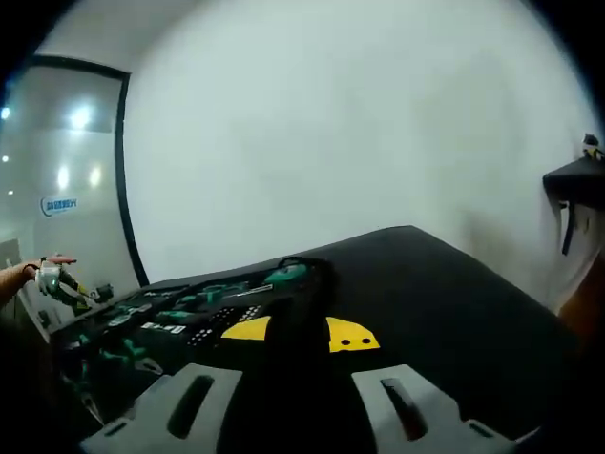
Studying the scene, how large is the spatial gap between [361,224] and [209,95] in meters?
0.727

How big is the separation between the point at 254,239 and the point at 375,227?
375mm

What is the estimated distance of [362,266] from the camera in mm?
238

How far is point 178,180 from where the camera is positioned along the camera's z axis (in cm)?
69.2

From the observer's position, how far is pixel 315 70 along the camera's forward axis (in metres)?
0.496

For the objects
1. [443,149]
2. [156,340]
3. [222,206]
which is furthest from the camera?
[222,206]

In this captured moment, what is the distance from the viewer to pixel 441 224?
0.480 meters

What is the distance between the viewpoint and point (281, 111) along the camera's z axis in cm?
54.9

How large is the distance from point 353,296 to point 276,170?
0.493m

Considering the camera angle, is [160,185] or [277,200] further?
[160,185]

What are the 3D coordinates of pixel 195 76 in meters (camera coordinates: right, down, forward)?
(-0.467, -0.657, 0.606)

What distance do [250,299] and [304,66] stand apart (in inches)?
26.41

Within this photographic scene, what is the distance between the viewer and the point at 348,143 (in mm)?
518

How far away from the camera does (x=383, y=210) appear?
52.4 cm

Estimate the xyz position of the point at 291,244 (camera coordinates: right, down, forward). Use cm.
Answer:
(-3.3, 5.3, 61.0)

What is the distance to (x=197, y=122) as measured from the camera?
0.632 m

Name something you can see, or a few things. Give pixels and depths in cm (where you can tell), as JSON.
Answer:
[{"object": "toolbox tray", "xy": [169, 322], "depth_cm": 19.8}, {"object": "dark shelf", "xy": [577, 178]}, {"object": "pale wall", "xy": [360, 122], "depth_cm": 49.7}]

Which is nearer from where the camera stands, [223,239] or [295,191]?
[295,191]
